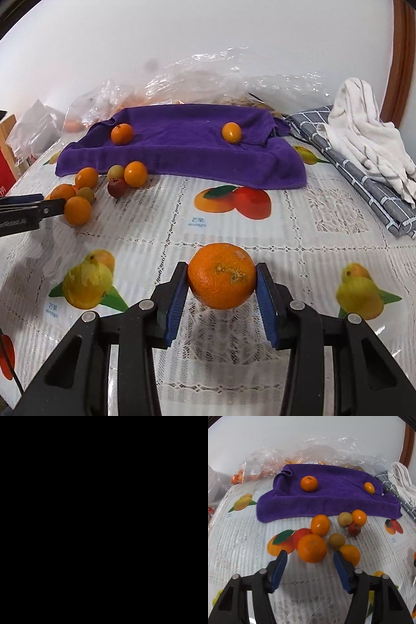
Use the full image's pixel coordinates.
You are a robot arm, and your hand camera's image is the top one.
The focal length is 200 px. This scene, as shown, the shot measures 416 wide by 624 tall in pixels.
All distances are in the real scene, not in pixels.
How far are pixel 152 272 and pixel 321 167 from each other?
0.28 m

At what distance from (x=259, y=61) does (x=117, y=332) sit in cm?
50.9

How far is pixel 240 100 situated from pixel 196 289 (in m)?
0.40

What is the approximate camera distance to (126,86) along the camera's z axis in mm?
418

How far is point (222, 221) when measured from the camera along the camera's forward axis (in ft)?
0.63

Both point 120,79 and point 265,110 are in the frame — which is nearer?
point 265,110

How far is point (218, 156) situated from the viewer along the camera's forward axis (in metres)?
0.23

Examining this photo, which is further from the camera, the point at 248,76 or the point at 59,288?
the point at 248,76

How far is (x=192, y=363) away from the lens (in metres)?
0.10

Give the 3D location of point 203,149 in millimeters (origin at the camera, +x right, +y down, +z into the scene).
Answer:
(-6, -70, 226)

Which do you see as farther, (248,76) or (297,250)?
(248,76)

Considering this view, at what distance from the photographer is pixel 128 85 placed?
1.393 feet

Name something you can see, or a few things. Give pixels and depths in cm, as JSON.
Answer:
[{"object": "mandarin", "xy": [122, 133], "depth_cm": 30.0}, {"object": "white towel", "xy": [374, 140], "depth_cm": 20.9}, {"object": "purple towel", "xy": [179, 150], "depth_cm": 23.1}, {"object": "folded grey checked cloth", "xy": [377, 189], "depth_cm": 18.8}, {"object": "small oval orange fruit", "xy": [231, 132], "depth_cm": 28.8}]

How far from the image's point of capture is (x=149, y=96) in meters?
0.41

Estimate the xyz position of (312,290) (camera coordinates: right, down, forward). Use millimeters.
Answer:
(85, 67, 134)

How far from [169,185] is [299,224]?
0.506 ft

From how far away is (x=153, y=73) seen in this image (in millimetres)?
431

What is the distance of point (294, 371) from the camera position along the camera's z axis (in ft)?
0.13
